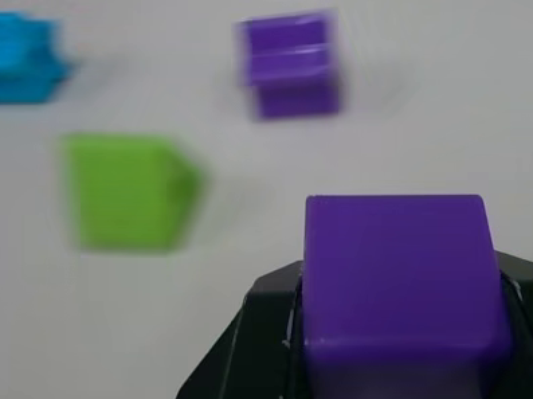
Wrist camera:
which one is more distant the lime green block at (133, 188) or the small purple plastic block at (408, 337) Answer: lime green block
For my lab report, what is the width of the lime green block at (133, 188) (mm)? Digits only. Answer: 34
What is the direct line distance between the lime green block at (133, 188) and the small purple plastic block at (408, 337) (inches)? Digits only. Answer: 3.9
